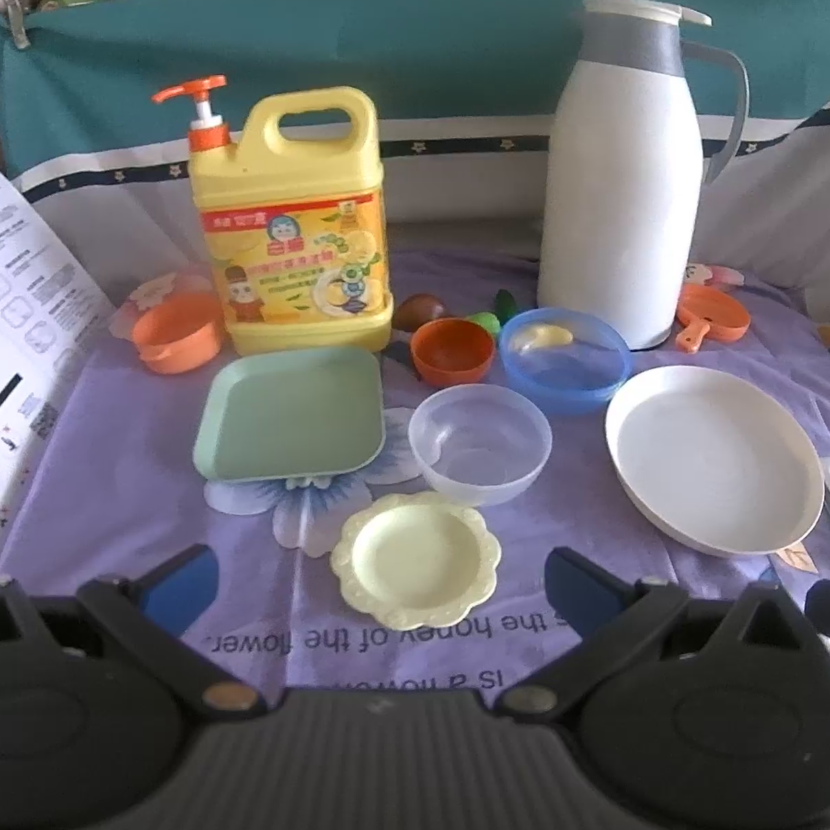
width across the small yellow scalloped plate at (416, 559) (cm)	10.2
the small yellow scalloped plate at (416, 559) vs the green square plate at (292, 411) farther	green square plate
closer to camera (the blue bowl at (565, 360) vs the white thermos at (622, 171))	white thermos
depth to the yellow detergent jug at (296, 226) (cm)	36.3
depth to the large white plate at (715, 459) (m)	0.330
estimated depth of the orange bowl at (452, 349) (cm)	42.0
